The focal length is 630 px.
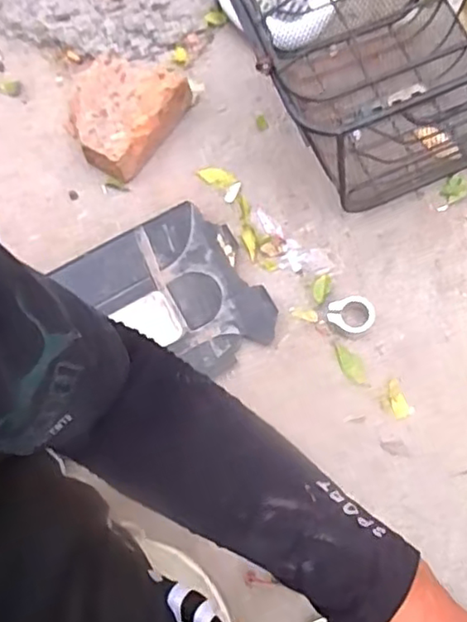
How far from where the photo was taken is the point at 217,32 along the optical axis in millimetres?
884

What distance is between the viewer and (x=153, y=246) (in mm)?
766

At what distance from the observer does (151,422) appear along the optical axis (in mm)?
334

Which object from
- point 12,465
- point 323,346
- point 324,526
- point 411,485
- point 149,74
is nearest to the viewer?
point 324,526

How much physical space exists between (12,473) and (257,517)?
0.607 feet

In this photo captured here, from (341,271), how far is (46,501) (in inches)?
17.76

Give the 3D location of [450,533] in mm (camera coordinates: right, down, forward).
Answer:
(226, 233, 616)

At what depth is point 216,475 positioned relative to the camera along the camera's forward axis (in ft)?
1.073

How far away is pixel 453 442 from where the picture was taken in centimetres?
64.8

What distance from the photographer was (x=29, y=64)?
910 mm

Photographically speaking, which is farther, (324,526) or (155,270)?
(155,270)

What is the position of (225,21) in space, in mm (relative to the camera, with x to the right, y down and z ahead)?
(-7, -387, 887)

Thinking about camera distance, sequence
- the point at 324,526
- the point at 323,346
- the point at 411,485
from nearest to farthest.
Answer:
the point at 324,526, the point at 411,485, the point at 323,346

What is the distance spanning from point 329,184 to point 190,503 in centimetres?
53.2

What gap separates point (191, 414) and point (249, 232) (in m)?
0.462

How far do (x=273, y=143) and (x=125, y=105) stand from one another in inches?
7.34

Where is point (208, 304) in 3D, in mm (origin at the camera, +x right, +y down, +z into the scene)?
(-28, -5, 736)

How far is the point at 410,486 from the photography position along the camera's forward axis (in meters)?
0.637

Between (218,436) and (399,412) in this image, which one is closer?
(218,436)

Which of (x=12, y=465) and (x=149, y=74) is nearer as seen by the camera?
(x=12, y=465)

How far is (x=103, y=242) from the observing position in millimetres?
793

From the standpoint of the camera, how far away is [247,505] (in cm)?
32.0

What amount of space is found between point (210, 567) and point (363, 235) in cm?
41.6
